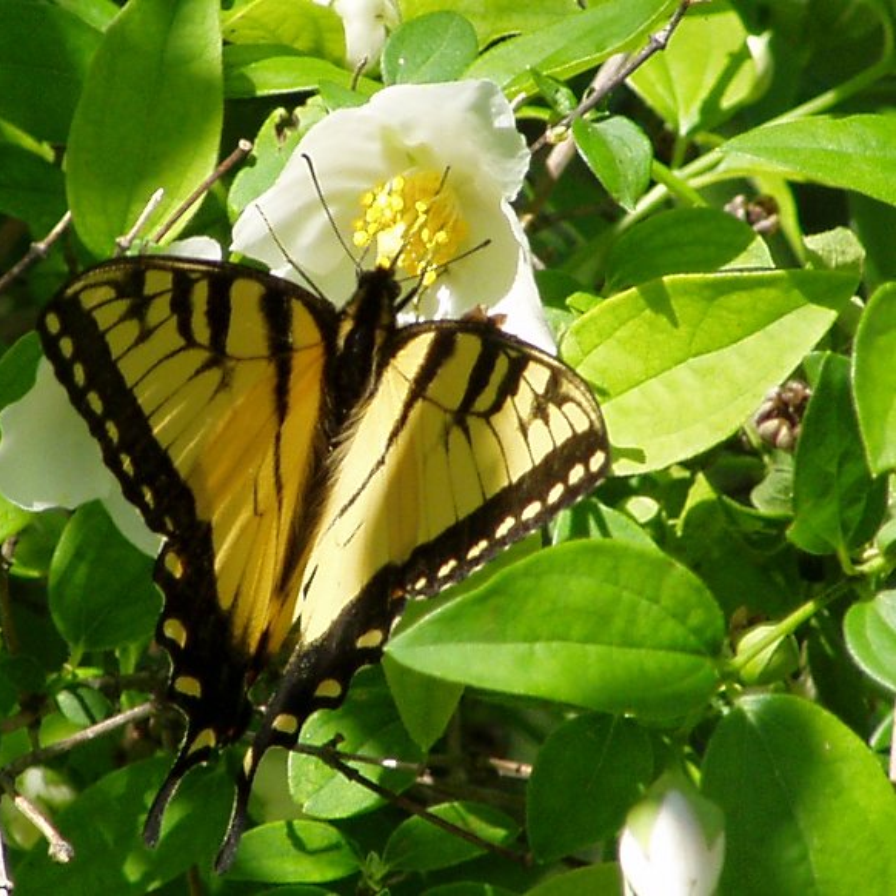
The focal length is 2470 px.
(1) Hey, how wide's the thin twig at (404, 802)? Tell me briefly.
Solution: 0.2 cm wide.
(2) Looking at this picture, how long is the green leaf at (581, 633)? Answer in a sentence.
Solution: I'd say 4.0 cm.
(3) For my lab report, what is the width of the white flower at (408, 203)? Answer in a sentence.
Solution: I'd put it at 3.6 cm.
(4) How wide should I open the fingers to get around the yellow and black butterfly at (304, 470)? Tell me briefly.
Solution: The yellow and black butterfly at (304, 470): about 8.0 cm.
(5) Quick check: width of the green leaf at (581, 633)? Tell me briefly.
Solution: Roughly 2.0 cm.
